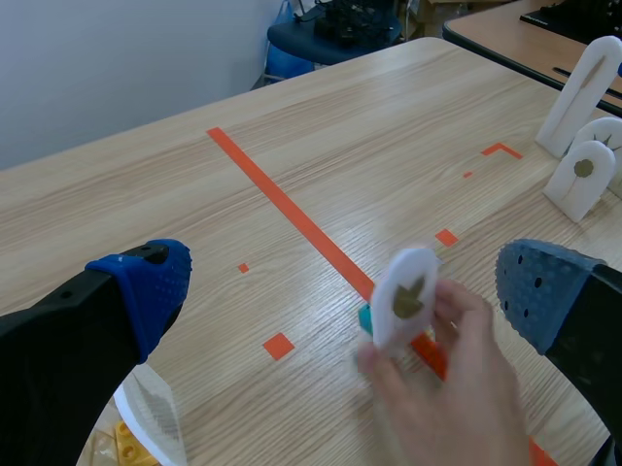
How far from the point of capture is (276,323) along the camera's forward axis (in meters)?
0.34

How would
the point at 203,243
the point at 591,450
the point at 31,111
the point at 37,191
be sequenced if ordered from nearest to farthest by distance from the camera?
the point at 591,450 < the point at 203,243 < the point at 37,191 < the point at 31,111

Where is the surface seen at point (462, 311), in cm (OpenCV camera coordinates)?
(10.0, 4.8, 25.8)

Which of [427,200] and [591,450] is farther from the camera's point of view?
[427,200]

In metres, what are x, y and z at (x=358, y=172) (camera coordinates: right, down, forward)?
(0.055, -0.085, 0.482)

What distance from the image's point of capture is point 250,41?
1.60 metres

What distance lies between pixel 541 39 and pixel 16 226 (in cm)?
97.1

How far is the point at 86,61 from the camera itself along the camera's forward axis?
1172mm

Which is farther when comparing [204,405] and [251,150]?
[251,150]

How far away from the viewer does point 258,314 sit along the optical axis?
0.35 m

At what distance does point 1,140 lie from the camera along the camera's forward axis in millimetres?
1115

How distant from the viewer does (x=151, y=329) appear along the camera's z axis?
0.324ft

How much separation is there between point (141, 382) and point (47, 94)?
1.25 metres

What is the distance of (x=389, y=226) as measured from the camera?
42.3cm

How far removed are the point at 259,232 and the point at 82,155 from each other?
26.9 centimetres

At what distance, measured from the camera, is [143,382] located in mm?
246

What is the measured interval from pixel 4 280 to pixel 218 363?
0.23m

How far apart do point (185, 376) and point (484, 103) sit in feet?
1.90

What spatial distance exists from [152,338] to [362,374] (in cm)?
24.4

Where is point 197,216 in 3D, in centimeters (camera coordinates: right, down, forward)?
(-12.9, -2.7, 42.4)

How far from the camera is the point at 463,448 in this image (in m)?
0.20

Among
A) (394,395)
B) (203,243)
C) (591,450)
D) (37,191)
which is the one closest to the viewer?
(394,395)

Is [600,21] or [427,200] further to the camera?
[600,21]
